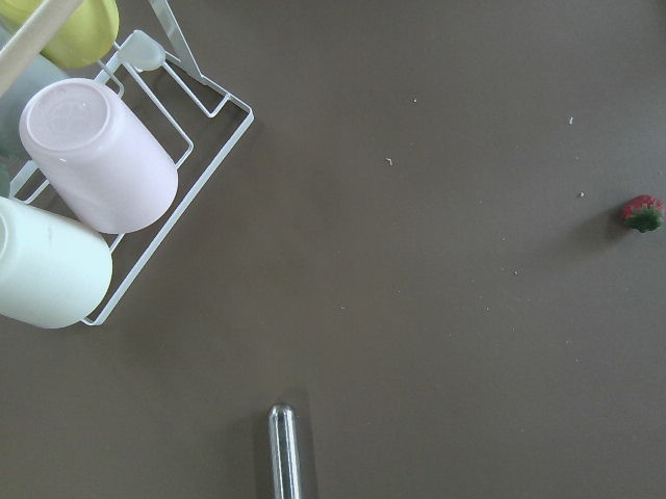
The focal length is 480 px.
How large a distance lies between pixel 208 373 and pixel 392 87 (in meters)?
0.301

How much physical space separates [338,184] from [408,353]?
160mm

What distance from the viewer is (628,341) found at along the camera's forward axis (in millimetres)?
421

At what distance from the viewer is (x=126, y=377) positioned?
399 millimetres

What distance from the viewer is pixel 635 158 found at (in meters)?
0.446

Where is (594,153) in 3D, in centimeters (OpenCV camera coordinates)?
(24.1, -9.1, 44.5)

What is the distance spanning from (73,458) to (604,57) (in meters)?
0.589

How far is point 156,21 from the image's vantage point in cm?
44.3

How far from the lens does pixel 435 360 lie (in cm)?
41.2

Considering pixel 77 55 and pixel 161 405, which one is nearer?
pixel 77 55

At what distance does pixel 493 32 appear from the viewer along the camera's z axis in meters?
0.458

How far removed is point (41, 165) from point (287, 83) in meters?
0.236

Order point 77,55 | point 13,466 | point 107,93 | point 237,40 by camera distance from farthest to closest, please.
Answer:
point 237,40 → point 13,466 → point 77,55 → point 107,93

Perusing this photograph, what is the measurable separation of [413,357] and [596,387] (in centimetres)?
16.0

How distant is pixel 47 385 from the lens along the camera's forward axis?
39.5 cm

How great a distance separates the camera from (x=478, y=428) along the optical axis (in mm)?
406

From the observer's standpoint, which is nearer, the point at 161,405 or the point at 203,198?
the point at 161,405

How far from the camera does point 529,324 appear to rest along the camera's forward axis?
1.378 feet

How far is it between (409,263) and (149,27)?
0.319 metres

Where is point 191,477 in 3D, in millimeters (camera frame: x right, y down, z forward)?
(-114, 182, 390)

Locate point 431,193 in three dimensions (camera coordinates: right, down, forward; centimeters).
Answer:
(8.7, -5.2, 43.3)

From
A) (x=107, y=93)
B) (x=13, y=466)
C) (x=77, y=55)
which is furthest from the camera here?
(x=13, y=466)

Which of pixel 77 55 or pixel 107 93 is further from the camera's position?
pixel 77 55
